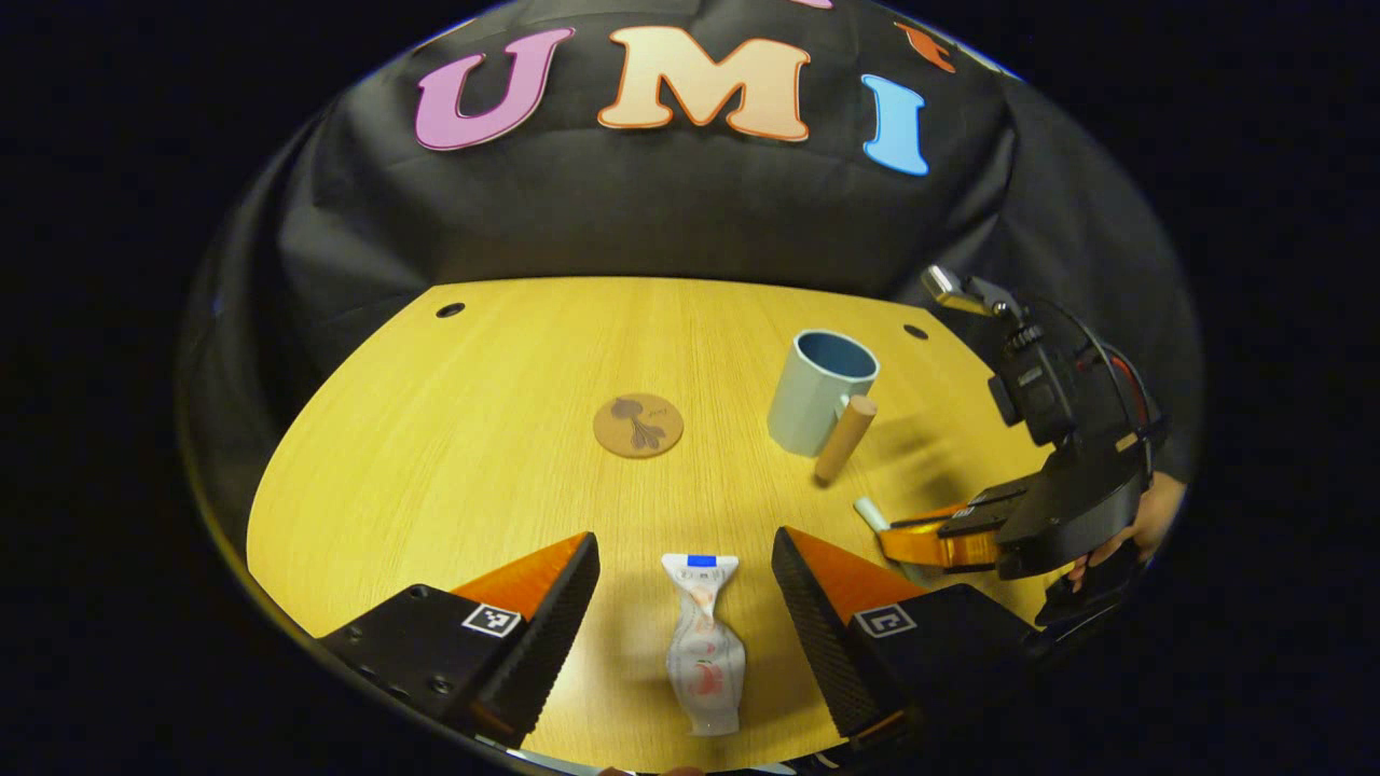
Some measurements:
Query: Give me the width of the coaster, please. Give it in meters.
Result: Approximately 0.078 metres.
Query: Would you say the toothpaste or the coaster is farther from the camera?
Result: The coaster.
